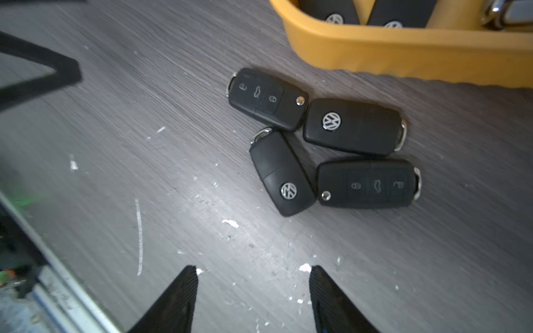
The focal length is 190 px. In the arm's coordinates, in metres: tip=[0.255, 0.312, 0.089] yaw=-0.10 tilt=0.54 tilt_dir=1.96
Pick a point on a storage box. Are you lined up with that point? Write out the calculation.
Storage box: pixel (452, 51)
Where the gripper would land: (282, 229)
Gap right in the picture ≈ 0.087 m
Gap up in the picture ≈ 0.100 m
Picture right, in the arm's axes = (cos(yaw), sin(yaw)) = (cos(-0.10), sin(-0.10)) = (0.995, -0.100)
Picture up, in the arm's axes = (-sin(yaw), cos(yaw)) = (0.100, 0.995)
Move = gap right · picture right + gap up · picture up = 0.087 · (0.995, -0.100) + 0.100 · (0.100, 0.995) = (0.097, 0.091) m
Target = tip + move = (0.255, 0.312) + (0.097, 0.091) = (0.352, 0.403) m
Distance to move = √(0.097² + 0.091²) = 0.133 m
Lined up (within 0.02 m)? 0.133 ≥ 0.02, so no
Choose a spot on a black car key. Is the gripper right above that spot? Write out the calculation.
Black car key: pixel (271, 100)
Where the gripper would land: (282, 229)
Gap right in the picture ≈ -0.007 m
Gap up in the picture ≈ 0.102 m
Picture right, in the arm's axes = (cos(yaw), sin(yaw)) = (cos(-0.10), sin(-0.10)) = (0.995, -0.100)
Picture up, in the arm's axes = (-sin(yaw), cos(yaw)) = (0.100, 0.995)
Move = gap right · picture right + gap up · picture up = -0.007 · (0.995, -0.100) + 0.102 · (0.100, 0.995) = (0.003, 0.102) m
Target = tip + move = (0.255, 0.312) + (0.003, 0.102) = (0.258, 0.414) m
Distance to move = √(0.003² + 0.102²) = 0.102 m
Lined up (within 0.02 m)? 0.102 ≥ 0.02, so no
